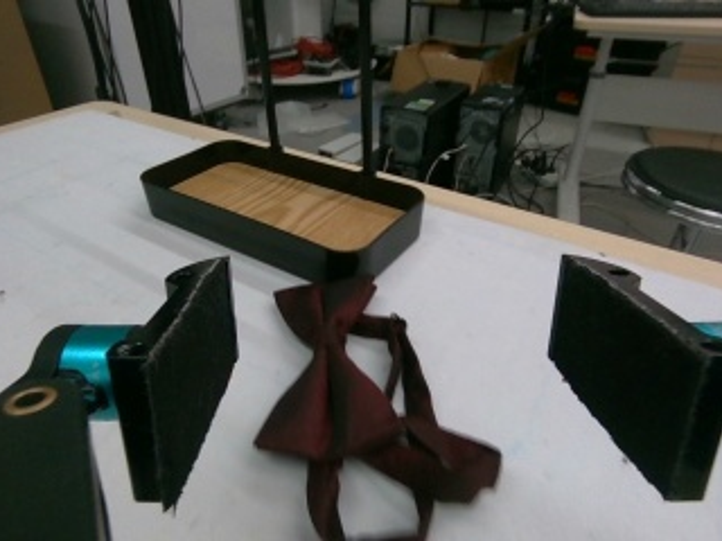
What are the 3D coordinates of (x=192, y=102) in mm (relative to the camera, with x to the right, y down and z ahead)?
(-792, -791, 2269)

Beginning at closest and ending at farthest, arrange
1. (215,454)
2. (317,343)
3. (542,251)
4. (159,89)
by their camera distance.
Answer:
1. (215,454)
2. (317,343)
3. (542,251)
4. (159,89)

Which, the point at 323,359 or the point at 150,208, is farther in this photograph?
the point at 150,208

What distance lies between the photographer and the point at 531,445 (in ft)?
0.688

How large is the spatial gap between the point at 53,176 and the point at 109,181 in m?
0.058

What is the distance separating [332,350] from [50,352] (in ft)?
0.507

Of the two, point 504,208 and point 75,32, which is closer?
point 504,208

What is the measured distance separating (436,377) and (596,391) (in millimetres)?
149

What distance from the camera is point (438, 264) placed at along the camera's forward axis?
32.0 cm

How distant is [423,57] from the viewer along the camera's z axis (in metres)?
2.462

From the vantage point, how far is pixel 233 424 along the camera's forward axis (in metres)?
0.214

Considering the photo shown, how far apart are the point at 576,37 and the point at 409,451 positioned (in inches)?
104.24

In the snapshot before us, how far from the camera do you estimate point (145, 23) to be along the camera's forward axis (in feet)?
4.060

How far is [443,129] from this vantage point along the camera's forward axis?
5.249ft

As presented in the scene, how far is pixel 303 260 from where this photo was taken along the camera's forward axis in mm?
290

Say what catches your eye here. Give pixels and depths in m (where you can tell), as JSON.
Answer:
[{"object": "black tray", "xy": [391, 240], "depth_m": 0.303}, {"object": "dark red bow tie", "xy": [350, 411]}]

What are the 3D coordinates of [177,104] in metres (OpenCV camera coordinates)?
(-0.525, -0.473, 1.373)

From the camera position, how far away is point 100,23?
1.179 m
